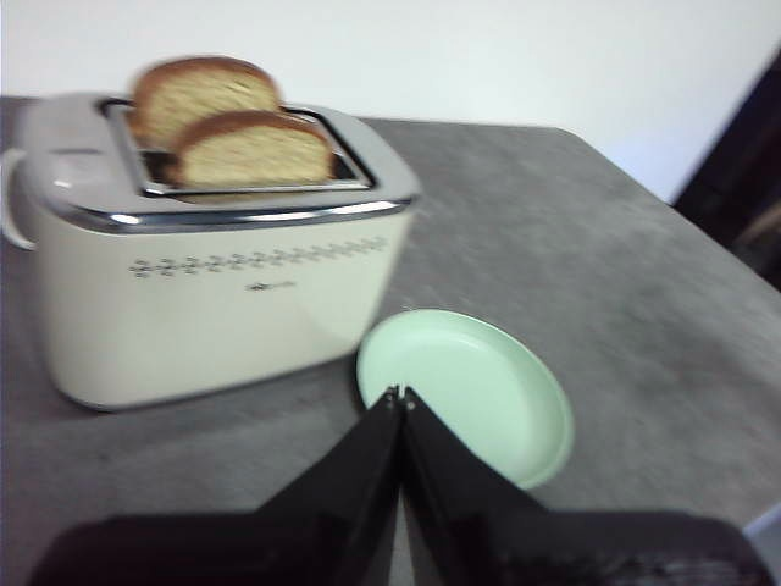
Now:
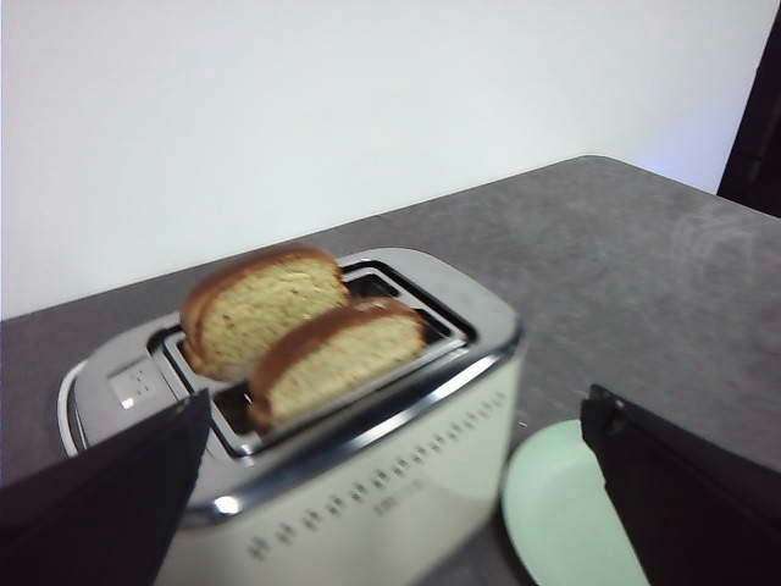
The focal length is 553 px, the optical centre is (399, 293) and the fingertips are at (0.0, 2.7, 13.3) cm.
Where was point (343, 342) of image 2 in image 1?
[257, 136]
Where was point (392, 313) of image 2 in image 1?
[308, 131]
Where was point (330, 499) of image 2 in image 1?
[210, 259]
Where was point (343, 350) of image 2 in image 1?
[256, 145]
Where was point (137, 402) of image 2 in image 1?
[77, 137]
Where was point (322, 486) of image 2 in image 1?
[207, 243]
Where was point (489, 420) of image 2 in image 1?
[368, 259]
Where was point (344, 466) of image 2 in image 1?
[230, 235]
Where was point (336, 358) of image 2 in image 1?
[248, 149]
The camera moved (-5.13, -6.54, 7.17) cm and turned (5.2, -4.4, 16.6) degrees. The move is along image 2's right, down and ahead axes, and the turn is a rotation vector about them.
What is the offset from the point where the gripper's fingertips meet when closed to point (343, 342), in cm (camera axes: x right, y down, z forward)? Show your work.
Match in image 1: (257, 136)
Lens distortion: small
Corrected for the turn = (257, 136) rotated by (-5.2, 4.4, -16.6) degrees = (273, 230)
Shift in y = 230 - 342 = -112 px
Pixels from centre = 230 - 293 = -63 px
Depth = (focal length * move down - pixels from centre * move ahead) / shift = (553 * (-6.54) - (-63) * 7.17) / (-112) = (-3616.62 - (-451.71)) / (-112) = -3164.91 / (-112) = 28.3 cm
Right of the camera = (x - centre x) * depth / focal length = (343 - 399) * 28.3 / 553 = -2.9 cm
Down from the camera = (y - centre y) * depth / focal length = (342 - 293) * 28.3 / 553 = 2.5 cm
Offset = (right, down, depth) - fingertips = (-2.9, 2.5, 28.3) - (0.0, 2.7, 13.3) = (-2.9, -0.2, 15.0) cm
Is that point where the fingertips would close? no
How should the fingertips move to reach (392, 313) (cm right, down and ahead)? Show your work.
Match in image 1: (308, 131)
Lens distortion: small
Corrected for the turn = (308, 131) rotated by (-5.2, 4.4, -16.6) degrees = (318, 211)
Shift in y = 211 - 313 = -102 px
Pixels from centre = 211 - 293 = -82 px
Depth = (focal length * move down - pixels from centre * move ahead) / shift = (553 * (-6.54) - (-82) * 7.17) / (-102) = (-3616.62 - (-587.94)) / (-102) = -3028.68 / (-102) = 29.7 cm
Right of the camera = (x - centre x) * depth / focal length = (392 - 399) * 29.7 / 553 = -0.4 cm
Down from the camera = (y - centre y) * depth / focal length = (313 - 293) * 29.7 / 553 = 1.1 cm
Offset = (right, down, depth) - fingertips = (-0.4, 1.1, 29.7) - (0.0, 2.7, 13.3) = (-0.4, -1.6, 16.4) cm
Is that point where the fingertips would close? no
